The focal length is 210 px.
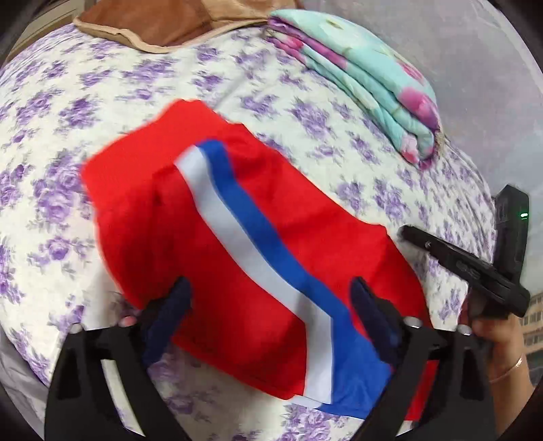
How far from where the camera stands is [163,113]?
0.370 feet

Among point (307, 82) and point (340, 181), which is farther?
point (307, 82)

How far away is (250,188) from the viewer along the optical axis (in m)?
0.142

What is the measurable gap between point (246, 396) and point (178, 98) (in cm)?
26.9

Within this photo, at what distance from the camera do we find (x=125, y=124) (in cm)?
13.9

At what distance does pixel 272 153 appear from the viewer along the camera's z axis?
157mm

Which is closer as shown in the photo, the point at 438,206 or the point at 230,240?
the point at 230,240

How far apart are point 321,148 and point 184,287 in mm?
213

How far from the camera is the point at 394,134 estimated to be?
31.8 cm

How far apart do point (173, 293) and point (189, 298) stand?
0.046ft

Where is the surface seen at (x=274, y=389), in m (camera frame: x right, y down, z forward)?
(0.003, 0.120, 0.115)

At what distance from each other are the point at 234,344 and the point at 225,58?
0.327 m

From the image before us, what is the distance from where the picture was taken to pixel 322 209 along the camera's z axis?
179 millimetres

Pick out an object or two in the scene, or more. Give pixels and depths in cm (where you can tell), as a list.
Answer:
- brown cushion [163, 23]
- red pants [210, 257]: 12.4 cm
- bed [101, 101]

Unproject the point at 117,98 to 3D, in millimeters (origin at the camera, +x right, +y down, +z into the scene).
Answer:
(-155, -127, 141)

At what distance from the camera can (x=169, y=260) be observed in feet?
0.363

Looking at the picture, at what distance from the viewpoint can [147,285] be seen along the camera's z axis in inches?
3.91

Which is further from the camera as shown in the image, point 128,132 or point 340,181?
point 340,181
